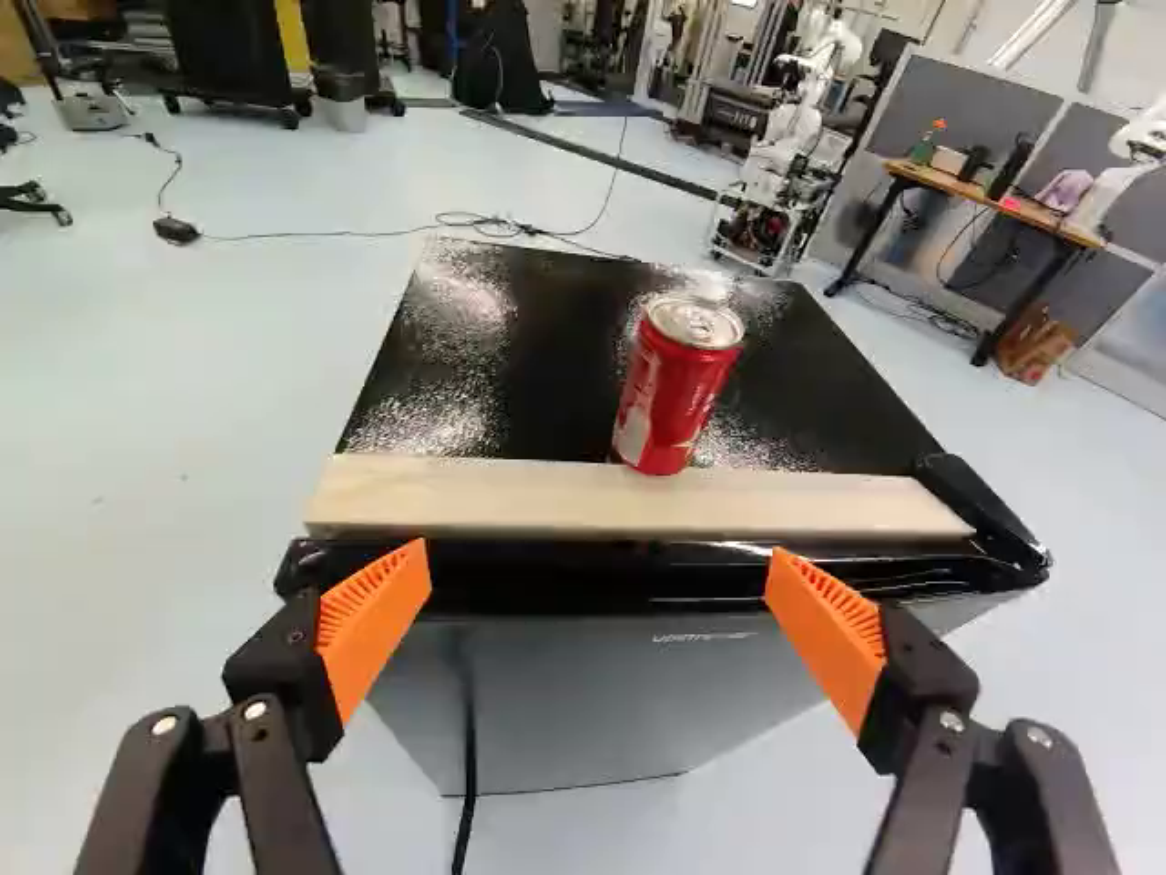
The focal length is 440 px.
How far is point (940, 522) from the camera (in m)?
0.307
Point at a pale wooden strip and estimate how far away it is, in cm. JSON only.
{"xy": [602, 500], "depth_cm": 27.2}
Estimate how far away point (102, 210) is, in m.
1.988
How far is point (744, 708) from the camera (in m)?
0.461
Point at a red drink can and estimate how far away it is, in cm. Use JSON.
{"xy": [678, 385], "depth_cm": 23.6}
